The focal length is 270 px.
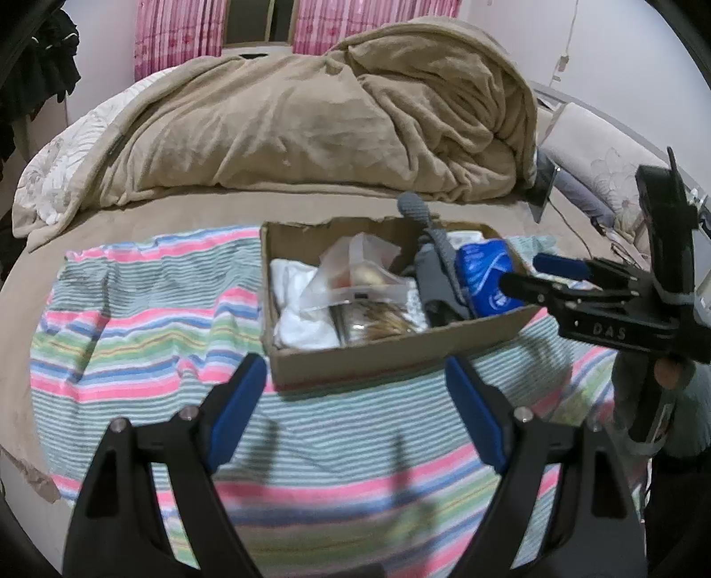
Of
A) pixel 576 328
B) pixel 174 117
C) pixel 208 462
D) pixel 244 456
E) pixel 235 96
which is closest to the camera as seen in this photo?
pixel 208 462

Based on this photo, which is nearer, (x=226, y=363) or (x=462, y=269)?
(x=226, y=363)

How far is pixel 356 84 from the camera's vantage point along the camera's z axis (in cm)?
42.0

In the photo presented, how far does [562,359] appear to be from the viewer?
0.817 feet

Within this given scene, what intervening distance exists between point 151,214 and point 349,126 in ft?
1.152

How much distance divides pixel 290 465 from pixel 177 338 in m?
0.138

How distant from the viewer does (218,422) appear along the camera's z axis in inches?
2.81

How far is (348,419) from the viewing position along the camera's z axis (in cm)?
18.4

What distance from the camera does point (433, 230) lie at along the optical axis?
0.816 ft

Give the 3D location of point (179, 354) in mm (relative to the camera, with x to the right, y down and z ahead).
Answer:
(-141, 53, 184)

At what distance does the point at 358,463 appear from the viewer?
0.547 ft

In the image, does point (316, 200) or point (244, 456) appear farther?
point (316, 200)

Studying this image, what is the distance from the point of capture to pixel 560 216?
2.199 feet

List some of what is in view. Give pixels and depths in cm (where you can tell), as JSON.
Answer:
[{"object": "cardboard box", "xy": [378, 360], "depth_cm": 18.5}, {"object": "striped towel", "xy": [133, 337], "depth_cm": 19.5}, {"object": "blue tissue pack", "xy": [486, 276], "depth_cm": 21.5}, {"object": "clear plastic bag", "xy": [355, 276]}, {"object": "beige blanket", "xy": [333, 116], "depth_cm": 38.0}, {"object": "grey dotted sock", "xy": [413, 206], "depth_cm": 24.0}]

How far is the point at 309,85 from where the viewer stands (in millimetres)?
406

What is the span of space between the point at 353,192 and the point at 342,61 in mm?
376

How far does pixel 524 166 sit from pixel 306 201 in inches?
23.16

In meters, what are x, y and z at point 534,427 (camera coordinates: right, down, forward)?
(0.057, 0.043, 0.063)
